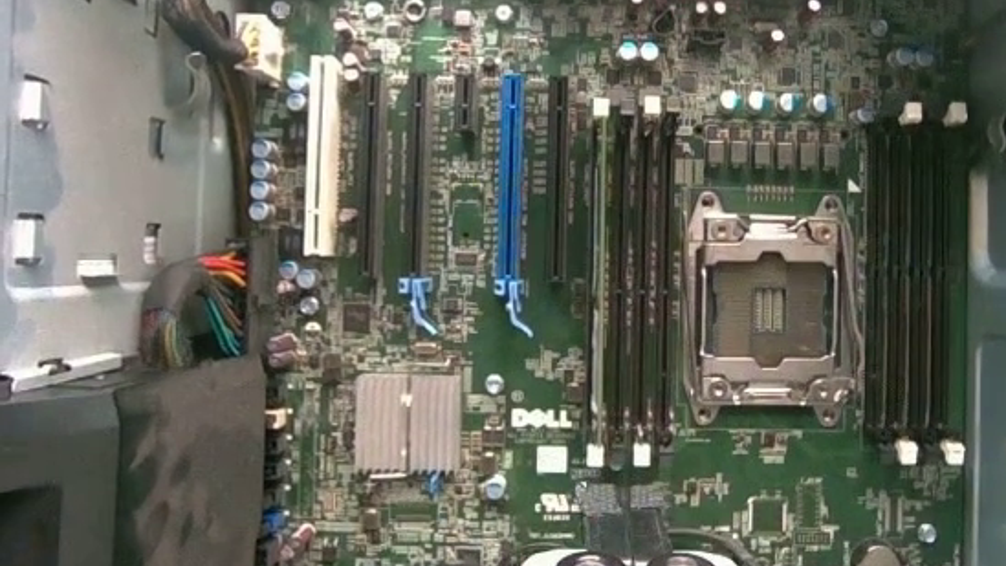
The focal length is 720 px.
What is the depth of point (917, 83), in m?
0.328
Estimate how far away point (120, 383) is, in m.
0.211
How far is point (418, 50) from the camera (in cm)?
32.3
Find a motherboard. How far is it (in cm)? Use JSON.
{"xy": [620, 239], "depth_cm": 32.1}
